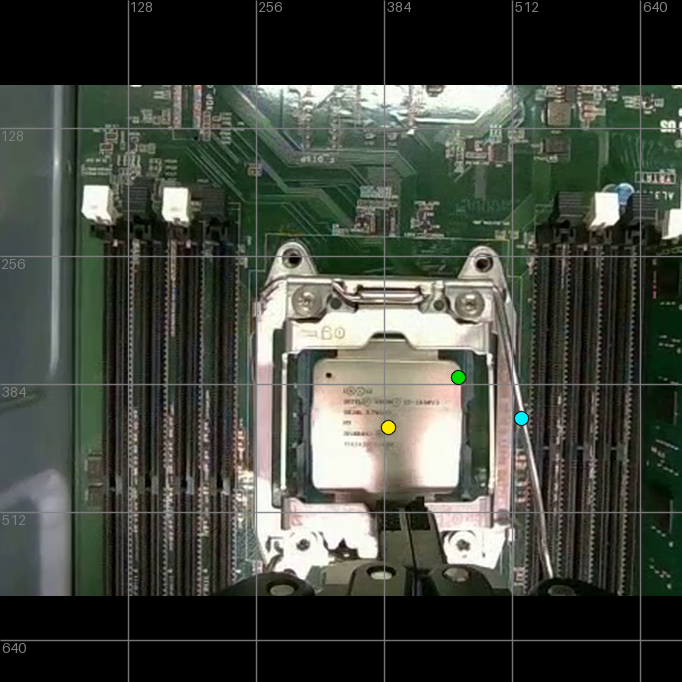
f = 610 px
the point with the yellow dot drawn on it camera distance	17 centimeters
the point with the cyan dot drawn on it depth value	18 centimeters
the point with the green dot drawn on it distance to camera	17 centimeters
